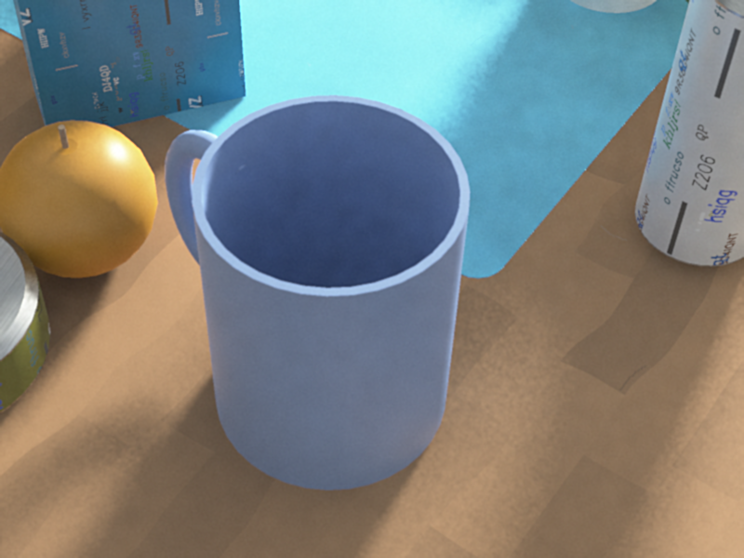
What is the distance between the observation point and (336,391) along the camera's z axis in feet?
1.38

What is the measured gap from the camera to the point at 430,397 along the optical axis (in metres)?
0.45

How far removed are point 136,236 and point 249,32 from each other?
16.5 cm

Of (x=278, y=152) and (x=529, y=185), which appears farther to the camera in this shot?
(x=529, y=185)

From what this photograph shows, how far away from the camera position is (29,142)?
50.0 centimetres

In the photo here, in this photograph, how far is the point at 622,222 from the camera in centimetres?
55.6

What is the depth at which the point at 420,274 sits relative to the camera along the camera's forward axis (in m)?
0.39

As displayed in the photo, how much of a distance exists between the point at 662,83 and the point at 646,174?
0.10 meters

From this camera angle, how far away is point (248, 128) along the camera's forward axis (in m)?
0.43

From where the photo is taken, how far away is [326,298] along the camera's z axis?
38.3cm

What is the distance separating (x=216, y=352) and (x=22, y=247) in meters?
0.11

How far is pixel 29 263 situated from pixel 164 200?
83 mm

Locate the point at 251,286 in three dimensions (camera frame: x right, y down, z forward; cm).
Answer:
(-3.6, 0.2, 39.0)

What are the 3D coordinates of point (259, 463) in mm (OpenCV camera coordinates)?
(-41, 67, 469)

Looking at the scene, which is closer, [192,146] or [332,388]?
[332,388]

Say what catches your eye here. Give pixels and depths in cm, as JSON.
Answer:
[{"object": "mug", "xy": [325, 226], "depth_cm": 48.5}]

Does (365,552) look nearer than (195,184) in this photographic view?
No

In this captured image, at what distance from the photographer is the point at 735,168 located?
49.2 cm
